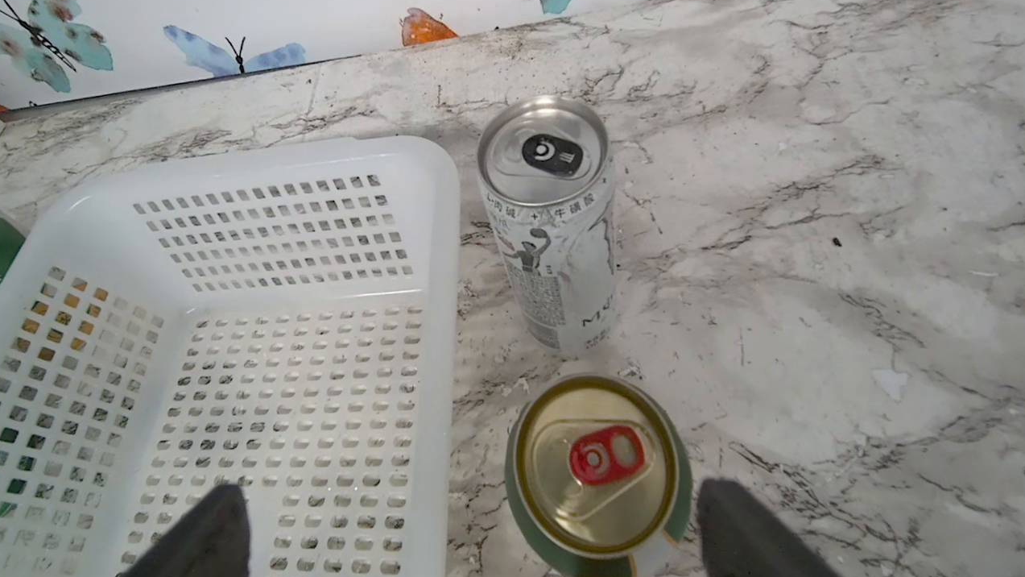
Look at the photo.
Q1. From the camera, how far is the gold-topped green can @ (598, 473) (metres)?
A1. 0.180

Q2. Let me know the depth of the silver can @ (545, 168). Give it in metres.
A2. 0.214

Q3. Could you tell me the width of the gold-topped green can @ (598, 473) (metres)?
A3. 0.060

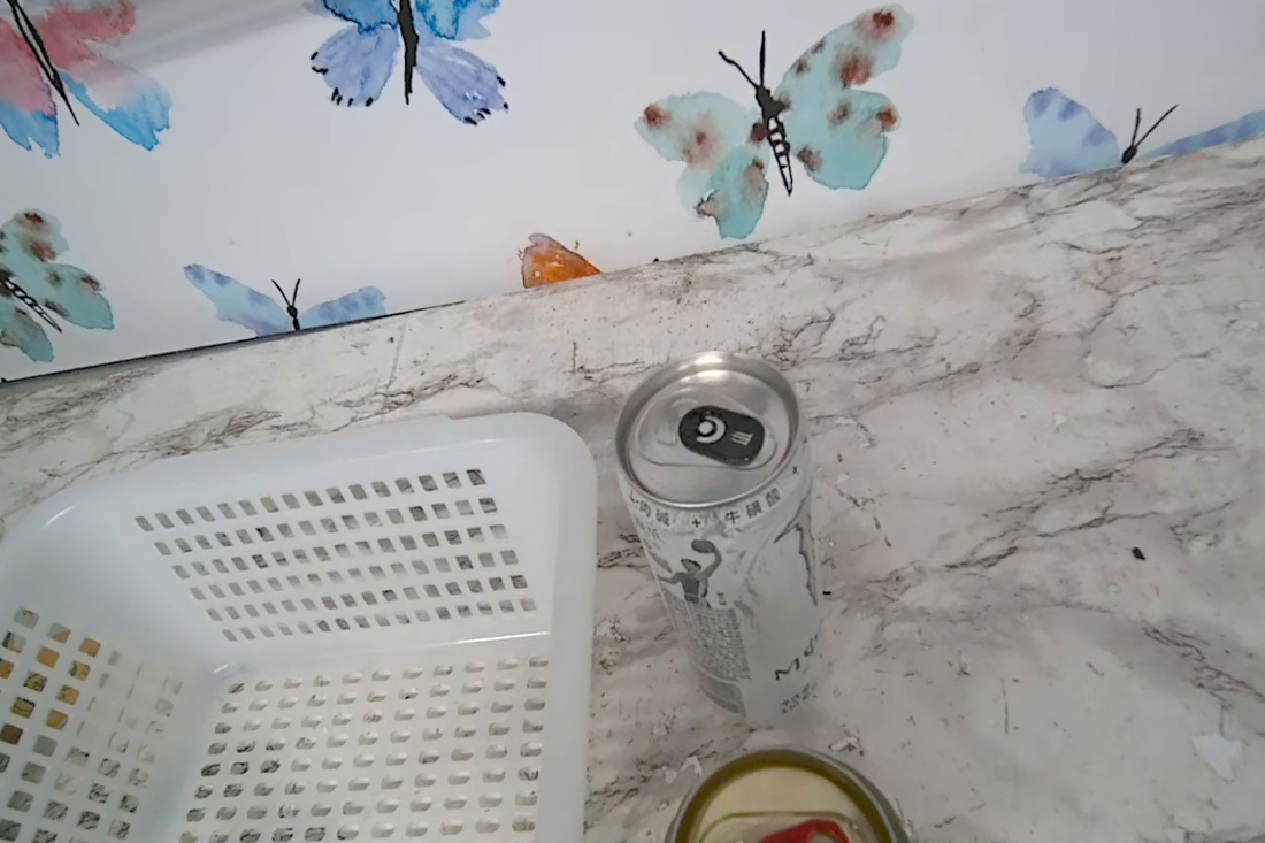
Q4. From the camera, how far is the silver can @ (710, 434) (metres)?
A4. 0.219

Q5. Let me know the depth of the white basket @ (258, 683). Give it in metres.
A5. 0.380

